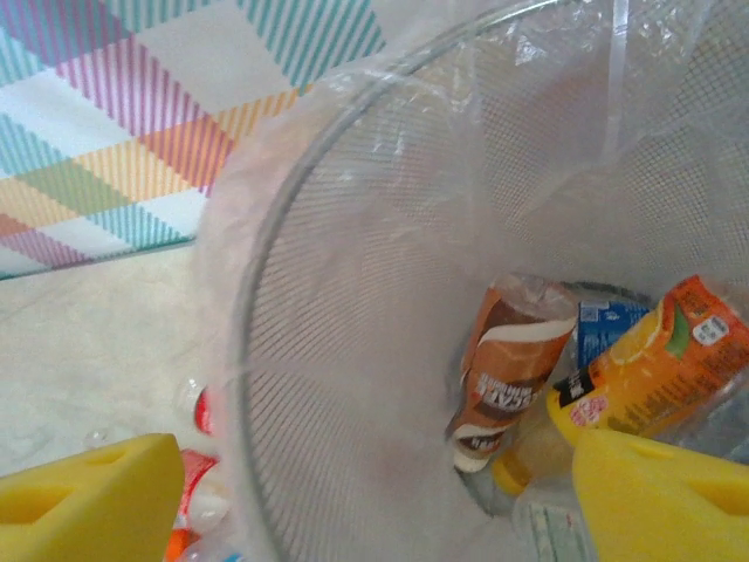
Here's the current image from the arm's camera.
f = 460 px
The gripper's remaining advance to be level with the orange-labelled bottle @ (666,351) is 14.8 cm.
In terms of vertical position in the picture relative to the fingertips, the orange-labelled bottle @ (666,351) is further up.
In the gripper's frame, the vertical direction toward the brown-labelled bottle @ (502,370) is down.
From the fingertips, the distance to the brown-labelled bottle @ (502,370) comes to 21.7 cm.
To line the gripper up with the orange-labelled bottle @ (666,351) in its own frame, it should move 16.6 cm right and 7.7 cm down.
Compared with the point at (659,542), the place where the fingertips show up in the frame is higher.
